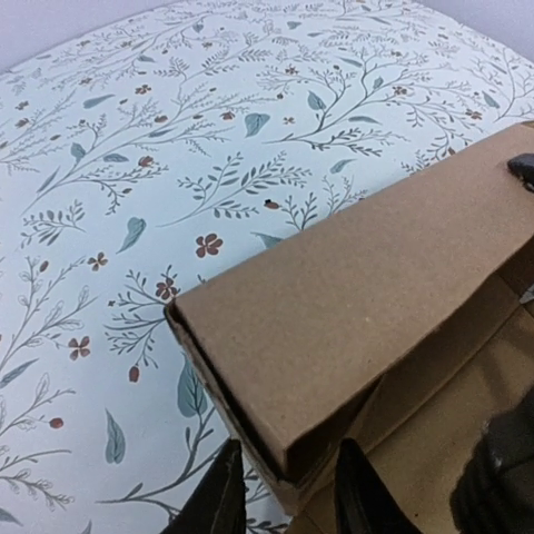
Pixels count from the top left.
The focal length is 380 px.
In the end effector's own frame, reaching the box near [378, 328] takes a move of 2 centimetres to the right, 4 centimetres up and 0 centimetres back.
